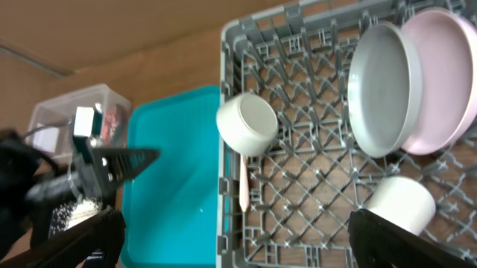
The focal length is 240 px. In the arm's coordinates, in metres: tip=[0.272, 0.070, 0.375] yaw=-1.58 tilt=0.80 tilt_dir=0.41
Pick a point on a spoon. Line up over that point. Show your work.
Spoon: pixel (244, 182)
Spot straight below the gripper: (317, 208)
Error right in the picture ~ -0.127 m
Error up in the picture ~ 0.045 m
Picture right, in the arm's axes = (cos(yaw), sin(yaw)) = (cos(-1.58), sin(-1.58)) = (-0.009, -1.000)
Picture up, in the arm's axes = (-sin(yaw), cos(yaw)) = (1.000, -0.009)
Move = error right * picture right + error up * picture up = -0.127 * (-0.009, -1.000) + 0.045 * (1.000, -0.009) = (0.046, 0.127) m
Goal = tip + move = (0.272, 0.070) + (0.046, 0.127) = (0.318, 0.197) m
Distance to move = sqrt(0.046**2 + 0.127**2) = 0.135 m
Lined up before moving (within 0.02 m)? 0.135 >= 0.02, so no
